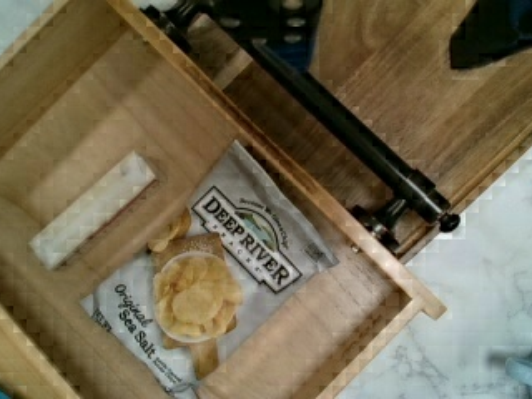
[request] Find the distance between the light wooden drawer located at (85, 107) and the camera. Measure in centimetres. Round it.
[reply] 46 centimetres
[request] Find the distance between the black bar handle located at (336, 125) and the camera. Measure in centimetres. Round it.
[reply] 38 centimetres
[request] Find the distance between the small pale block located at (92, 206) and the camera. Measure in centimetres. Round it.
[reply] 41 centimetres
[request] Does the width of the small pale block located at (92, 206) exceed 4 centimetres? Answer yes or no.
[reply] no
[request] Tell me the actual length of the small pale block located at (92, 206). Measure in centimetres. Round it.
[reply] 11 centimetres
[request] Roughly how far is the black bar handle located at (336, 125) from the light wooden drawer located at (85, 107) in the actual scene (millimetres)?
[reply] 229 millimetres
